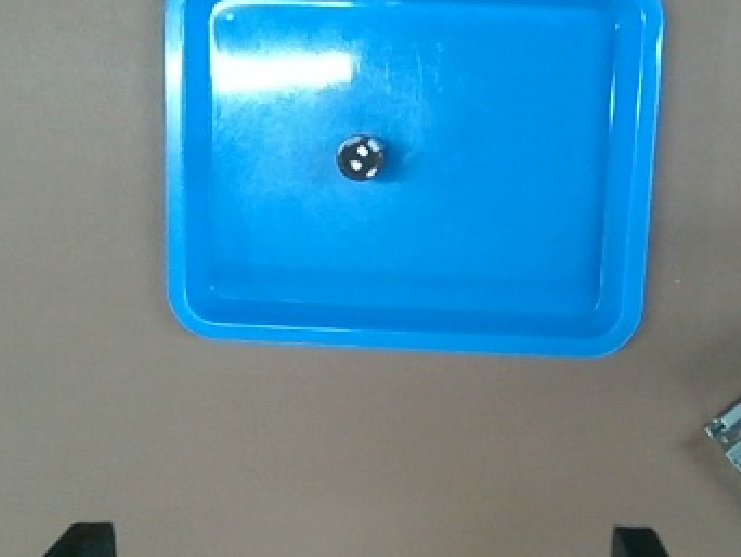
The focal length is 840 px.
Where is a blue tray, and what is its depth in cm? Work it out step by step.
Position in the image: (499, 83)
Endpoints: (168, 142), (653, 164)
Size in the image = sqrt((653 - 168)**2 + (164 - 142)**2) = 485 px
Actual size ~ 33.1 cm
Distance = focal length * actual size / size in the image = 840 * 33.1 / 485 = 57.3 cm
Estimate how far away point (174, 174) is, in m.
0.58
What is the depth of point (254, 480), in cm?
64.3
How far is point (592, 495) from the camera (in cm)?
63.5
